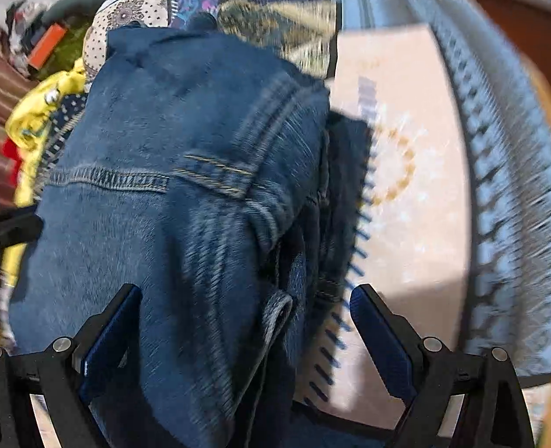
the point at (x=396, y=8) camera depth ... 161 millimeters
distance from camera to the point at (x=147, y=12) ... 355 millimeters
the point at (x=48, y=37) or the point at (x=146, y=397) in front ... the point at (x=146, y=397)
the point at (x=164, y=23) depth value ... 364 millimeters
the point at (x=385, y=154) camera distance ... 150 millimeters
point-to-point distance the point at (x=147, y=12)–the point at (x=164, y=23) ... 52 millimeters
